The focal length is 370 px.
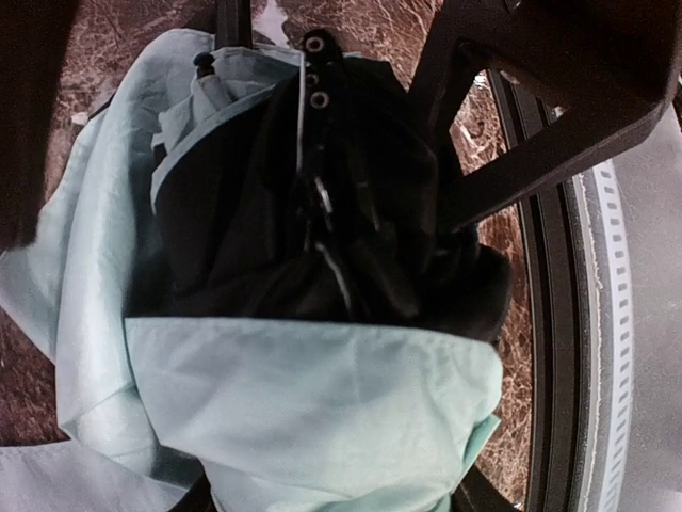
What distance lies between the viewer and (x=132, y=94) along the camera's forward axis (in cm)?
8.4

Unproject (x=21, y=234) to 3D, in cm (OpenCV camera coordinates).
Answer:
(-8.9, -0.7, 7.9)

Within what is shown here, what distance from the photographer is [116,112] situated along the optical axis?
81mm

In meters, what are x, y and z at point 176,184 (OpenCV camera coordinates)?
(-0.025, -0.012, 0.055)

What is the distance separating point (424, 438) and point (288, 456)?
20mm

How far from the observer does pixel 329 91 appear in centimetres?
6.1

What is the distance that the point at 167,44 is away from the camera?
0.092 m

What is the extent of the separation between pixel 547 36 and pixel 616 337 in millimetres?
203

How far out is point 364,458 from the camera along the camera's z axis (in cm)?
4.6

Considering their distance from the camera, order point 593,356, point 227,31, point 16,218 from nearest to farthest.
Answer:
point 16,218 → point 227,31 → point 593,356

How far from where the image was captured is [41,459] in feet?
0.237

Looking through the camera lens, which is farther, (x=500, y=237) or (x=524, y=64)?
(x=500, y=237)

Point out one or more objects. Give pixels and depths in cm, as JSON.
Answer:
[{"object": "umbrella", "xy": [309, 405], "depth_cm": 4.6}]

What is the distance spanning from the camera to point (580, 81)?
61mm

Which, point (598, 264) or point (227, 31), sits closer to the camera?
point (227, 31)

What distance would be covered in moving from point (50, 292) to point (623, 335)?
0.295m

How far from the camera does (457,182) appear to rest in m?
0.080
